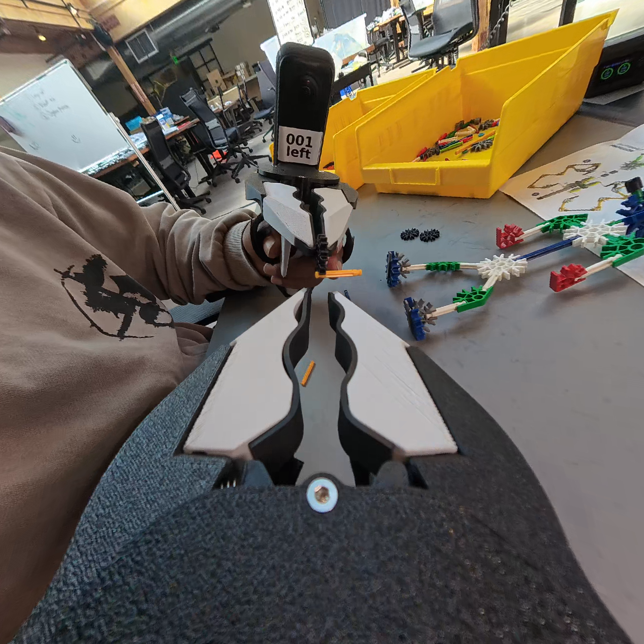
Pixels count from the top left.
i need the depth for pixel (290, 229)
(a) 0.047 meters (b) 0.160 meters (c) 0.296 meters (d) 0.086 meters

b

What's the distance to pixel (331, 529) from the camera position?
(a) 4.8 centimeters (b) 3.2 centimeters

a

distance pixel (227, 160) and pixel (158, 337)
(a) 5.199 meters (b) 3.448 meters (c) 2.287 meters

a

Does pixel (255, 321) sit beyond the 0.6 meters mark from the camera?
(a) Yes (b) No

b

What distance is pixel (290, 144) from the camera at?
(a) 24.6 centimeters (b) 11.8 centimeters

a

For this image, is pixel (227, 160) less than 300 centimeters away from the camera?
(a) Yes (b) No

b

